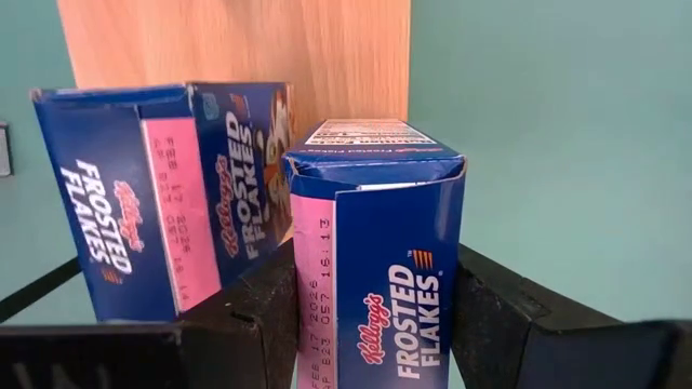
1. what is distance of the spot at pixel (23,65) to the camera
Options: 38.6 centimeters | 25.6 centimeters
25.6 centimeters
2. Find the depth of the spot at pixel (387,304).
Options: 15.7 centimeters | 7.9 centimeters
7.9 centimeters
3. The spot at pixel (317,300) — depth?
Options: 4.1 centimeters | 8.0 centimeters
8.0 centimeters
